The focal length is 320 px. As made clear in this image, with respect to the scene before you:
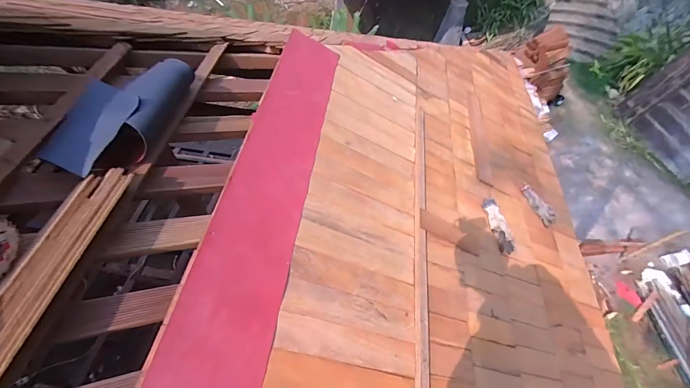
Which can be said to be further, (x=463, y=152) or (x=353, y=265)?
(x=463, y=152)

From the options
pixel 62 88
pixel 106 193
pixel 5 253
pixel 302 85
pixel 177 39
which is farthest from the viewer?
pixel 302 85

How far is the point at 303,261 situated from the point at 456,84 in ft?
4.229

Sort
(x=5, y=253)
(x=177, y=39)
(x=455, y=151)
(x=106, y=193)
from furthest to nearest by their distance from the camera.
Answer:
(x=455, y=151), (x=177, y=39), (x=106, y=193), (x=5, y=253)

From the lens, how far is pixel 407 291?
896 mm

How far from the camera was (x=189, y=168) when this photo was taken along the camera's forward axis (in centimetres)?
81.6

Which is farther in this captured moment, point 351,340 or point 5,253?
point 351,340

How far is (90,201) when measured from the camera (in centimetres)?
59.0

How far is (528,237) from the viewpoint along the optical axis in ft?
4.310

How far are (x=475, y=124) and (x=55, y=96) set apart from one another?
1.506 metres

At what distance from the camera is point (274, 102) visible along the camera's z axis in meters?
0.989

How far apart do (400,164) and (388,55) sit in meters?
0.555

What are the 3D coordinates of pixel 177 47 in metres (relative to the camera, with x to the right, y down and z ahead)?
(-0.491, -0.429, 0.927)

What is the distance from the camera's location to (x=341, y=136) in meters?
1.075

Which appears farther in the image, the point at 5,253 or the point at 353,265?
the point at 353,265

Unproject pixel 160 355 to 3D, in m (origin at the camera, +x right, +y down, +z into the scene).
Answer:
(-0.328, 0.288, 0.563)

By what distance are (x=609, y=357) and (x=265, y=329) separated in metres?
1.289

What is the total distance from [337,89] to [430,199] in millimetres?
522

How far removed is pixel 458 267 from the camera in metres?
1.059

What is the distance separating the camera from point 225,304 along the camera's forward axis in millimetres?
659

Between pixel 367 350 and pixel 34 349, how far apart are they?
0.618m

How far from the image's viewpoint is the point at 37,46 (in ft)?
2.418

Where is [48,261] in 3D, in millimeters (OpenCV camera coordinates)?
(-482, 110, 514)
